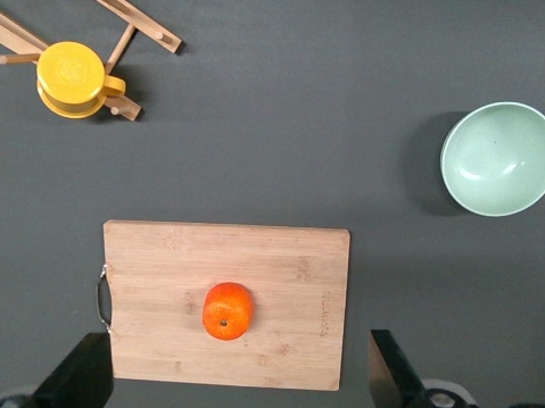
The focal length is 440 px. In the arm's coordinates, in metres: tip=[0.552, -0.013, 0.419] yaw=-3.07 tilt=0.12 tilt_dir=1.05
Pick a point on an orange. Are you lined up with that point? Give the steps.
Orange: pixel (229, 305)
Where the gripper would land: (283, 180)
Offset right in the image ≈ -0.068 m
Offset up in the image ≈ -0.148 m
Image right, in the arm's axes = (cos(yaw), sin(yaw)) = (cos(-3.07), sin(-3.07)) = (-0.997, -0.072)
Image up, in the arm's axes = (-sin(yaw), cos(yaw)) = (0.072, -0.997)
Move = offset right × image right + offset up × image up = -0.068 × (-0.997, -0.072) + (-0.148) × (0.072, -0.997) = (0.057, 0.152) m
Goal = tip + move = (0.552, -0.013) + (0.057, 0.152) = (0.609, 0.139) m
Length of the move = √(0.057² + 0.152²) = 0.162 m
Lined up (within 0.02 m)? 0.162 ≥ 0.02, so no
